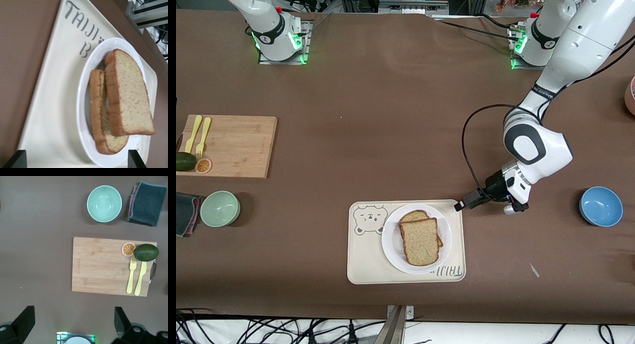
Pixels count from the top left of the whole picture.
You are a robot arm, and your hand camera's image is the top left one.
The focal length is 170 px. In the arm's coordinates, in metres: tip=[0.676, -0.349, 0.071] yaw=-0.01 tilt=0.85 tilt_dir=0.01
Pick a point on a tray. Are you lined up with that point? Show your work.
Tray: at (49, 113)
Going straight down, the gripper lands at: (35, 136)
Error right in the image: about 0.024 m
Error up in the image: about 0.024 m
Image right, in the arm's axes = (cos(yaw), sin(yaw)) = (cos(-0.01), sin(-0.01)) = (1.000, -0.010)
Image up, in the arm's axes = (-sin(yaw), cos(yaw)) = (0.010, 1.000)
Move = error right * image right + error up * image up = 0.024 * (1.000, -0.010) + 0.024 * (0.010, 1.000) = (0.024, 0.024) m
Goal = tip + move = (0.676, -0.349) + (0.024, 0.024) = (0.700, -0.325) m
Distance to move = sqrt(0.024^2 + 0.024^2) = 0.034 m
Lined up (within 0.02 m)? 0.034 >= 0.02, so no
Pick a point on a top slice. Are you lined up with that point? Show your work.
Top slice: at (129, 96)
Going straight down, the gripper lands at: (35, 136)
Error right in the image: about 0.130 m
Error up in the image: about 0.041 m
Image right, in the arm's axes = (cos(yaw), sin(yaw)) = (cos(-0.01), sin(-0.01)) = (1.000, -0.010)
Image up, in the arm's axes = (-sin(yaw), cos(yaw)) = (0.010, 1.000)
Move = error right * image right + error up * image up = 0.130 * (1.000, -0.010) + 0.041 * (0.010, 1.000) = (0.130, 0.040) m
Goal = tip + move = (0.676, -0.349) + (0.130, 0.040) = (0.806, -0.309) m
Distance to move = sqrt(0.130^2 + 0.040^2) = 0.136 m
Lined up (within 0.02 m)? 0.136 >= 0.02, so no
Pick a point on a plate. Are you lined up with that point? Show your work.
Plate: at (83, 113)
Going straight down, the gripper lands at: (35, 136)
Error right in the image: about 0.086 m
Error up in the image: about 0.014 m
Image right, in the arm's axes = (cos(yaw), sin(yaw)) = (cos(-0.01), sin(-0.01)) = (1.000, -0.010)
Image up, in the arm's axes = (-sin(yaw), cos(yaw)) = (0.010, 1.000)
Move = error right * image right + error up * image up = 0.086 * (1.000, -0.010) + 0.014 * (0.010, 1.000) = (0.086, 0.013) m
Goal = tip + move = (0.676, -0.349) + (0.086, 0.013) = (0.762, -0.336) m
Distance to move = sqrt(0.086^2 + 0.013^2) = 0.087 m
Lined up (within 0.02 m)? 0.087 >= 0.02, so no
